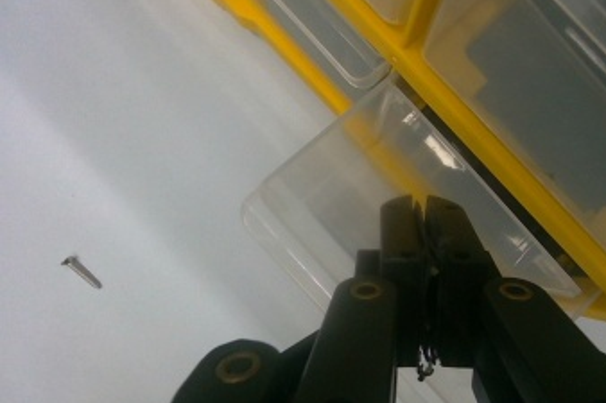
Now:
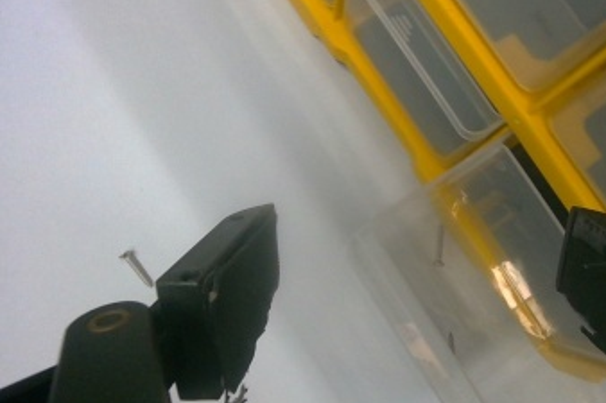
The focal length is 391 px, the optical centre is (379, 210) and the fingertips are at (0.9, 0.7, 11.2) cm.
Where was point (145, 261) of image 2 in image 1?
[88, 264]
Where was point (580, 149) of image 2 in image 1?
[461, 78]
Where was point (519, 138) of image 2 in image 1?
[401, 75]
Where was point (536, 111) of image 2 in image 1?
[410, 45]
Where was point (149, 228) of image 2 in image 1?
[87, 231]
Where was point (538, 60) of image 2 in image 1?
out of view
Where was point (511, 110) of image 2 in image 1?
[387, 48]
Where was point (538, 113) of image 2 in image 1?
[412, 46]
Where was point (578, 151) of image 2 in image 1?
[458, 80]
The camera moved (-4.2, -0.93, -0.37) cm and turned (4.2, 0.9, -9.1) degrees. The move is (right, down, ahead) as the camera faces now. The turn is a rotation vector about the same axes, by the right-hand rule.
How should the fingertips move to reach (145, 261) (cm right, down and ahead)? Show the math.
Match in image 1: (88, 264)
Lens distortion: small
With the camera's turn undone = (88, 264) rotated by (-4.2, -0.9, 9.1) degrees = (68, 246)
Parallax in x = 68 - 145 = -77 px
Pixels from centre = 68 - 379 = -311 px
Depth = (focal length * move right - pixels from centre * move ahead) / parallax = (391 * (-4.2) - (-311) * (-0.37)) / (-77) = (-1642.2 - 115.07) / (-77) = -1757.27 / (-77) = 22.8 cm
Right of the camera = (x - centre x) * depth / focal length = (145 - 379) * 22.8 / 391 = -13.6 cm
Down from the camera = (y - centre y) * depth / focal length = (261 - 210) * 22.8 / 391 = 3.0 cm
Offset = (right, down, depth) - fingertips = (-13.6, 3.0, 22.8) - (0.9, 0.7, 11.2) = (-14.5, 2.3, 11.6) cm
Is that point where the fingertips would close? no
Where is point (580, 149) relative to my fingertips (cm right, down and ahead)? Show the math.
Match in image 1: (461, 78)
Lens distortion: small
With the camera's turn undone = (461, 78) rotated by (-4.2, -0.9, 9.1) degrees = (470, 123)
Parallax in x = 470 - 580 = -110 px
Pixels from centre = 470 - 379 = 91 px
Depth = (focal length * move right - pixels from centre * move ahead) / parallax = (391 * (-4.2) - 91 * (-0.37)) / (-110) = (-1642.2 - (-33.67)) / (-110) = -1608.53 / (-110) = 14.6 cm
Right of the camera = (x - centre x) * depth / focal length = (580 - 379) * 14.6 / 391 = 7.5 cm
Down from the camera = (y - centre y) * depth / focal length = (149 - 210) * 14.6 / 391 = -2.3 cm
Offset = (right, down, depth) - fingertips = (7.5, -2.3, 14.6) - (0.9, 0.7, 11.2) = (6.6, -3.0, 3.4) cm
Is that point where the fingertips would close? no
